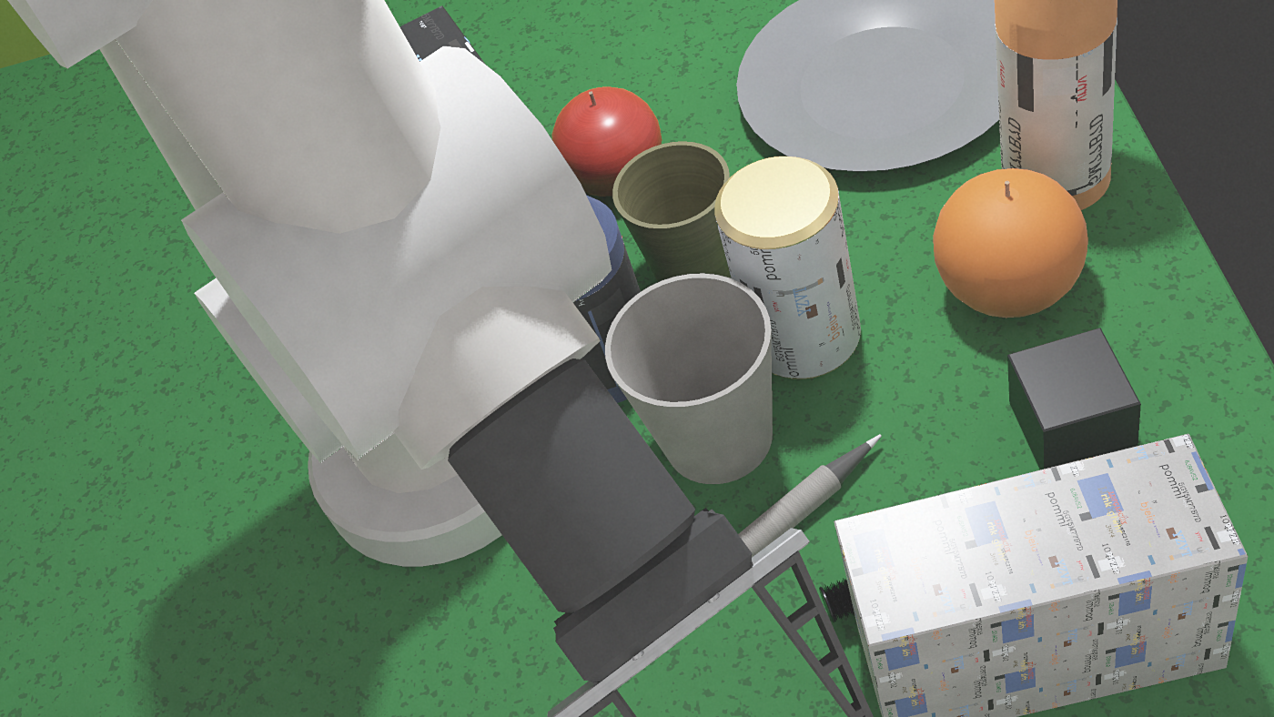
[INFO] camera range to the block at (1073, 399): 75.5 centimetres
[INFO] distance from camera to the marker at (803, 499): 79.0 centimetres
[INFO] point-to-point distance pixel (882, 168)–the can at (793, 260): 17.7 centimetres
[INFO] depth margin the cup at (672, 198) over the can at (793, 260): 14.0 centimetres
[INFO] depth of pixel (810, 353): 83.4 centimetres
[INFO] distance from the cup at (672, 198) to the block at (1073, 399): 28.2 centimetres
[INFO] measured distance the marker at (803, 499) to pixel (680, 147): 23.2 centimetres
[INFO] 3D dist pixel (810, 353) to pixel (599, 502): 34.0 centimetres
